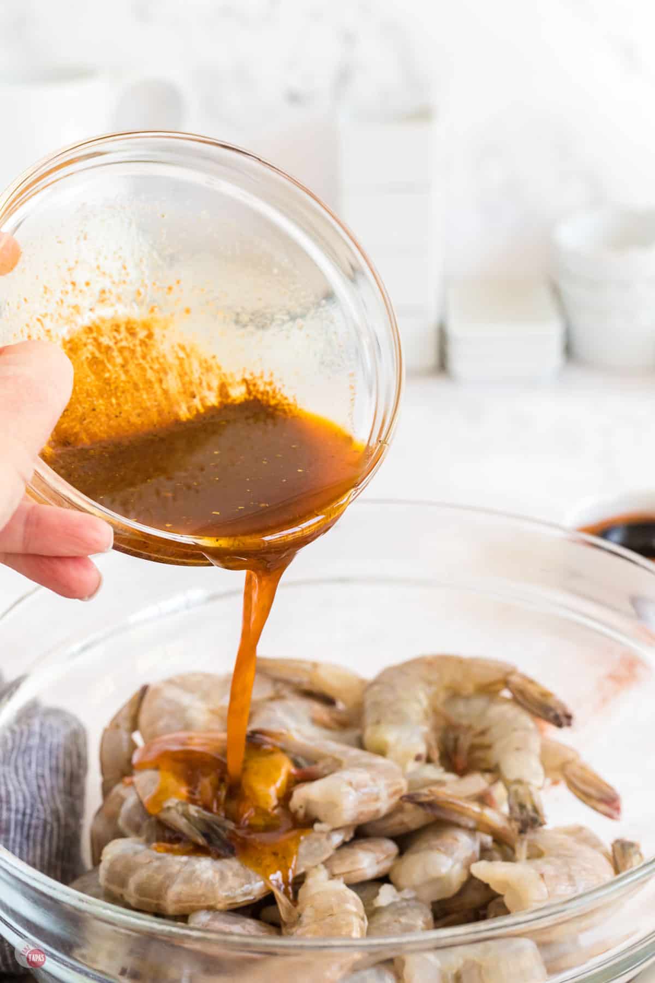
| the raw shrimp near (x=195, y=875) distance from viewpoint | 58 cm |
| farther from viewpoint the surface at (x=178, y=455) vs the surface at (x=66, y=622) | the surface at (x=66, y=622) |
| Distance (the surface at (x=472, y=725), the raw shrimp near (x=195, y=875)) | 16 cm |
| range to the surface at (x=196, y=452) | 61 cm |
